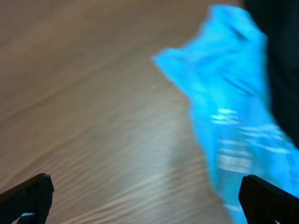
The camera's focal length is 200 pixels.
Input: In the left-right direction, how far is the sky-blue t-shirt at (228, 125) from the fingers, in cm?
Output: 12.1 cm to the right.
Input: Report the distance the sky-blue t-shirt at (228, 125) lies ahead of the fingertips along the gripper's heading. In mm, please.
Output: 189 mm.
